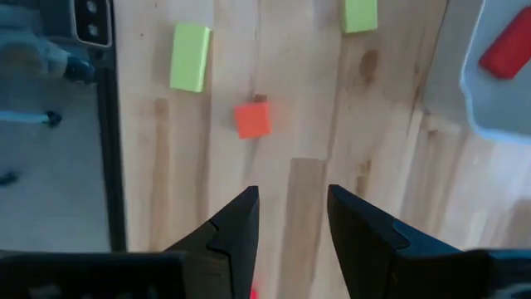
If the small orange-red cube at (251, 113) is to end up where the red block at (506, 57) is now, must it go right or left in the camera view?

Right.

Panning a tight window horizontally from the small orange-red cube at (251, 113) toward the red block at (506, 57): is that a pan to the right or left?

Right.

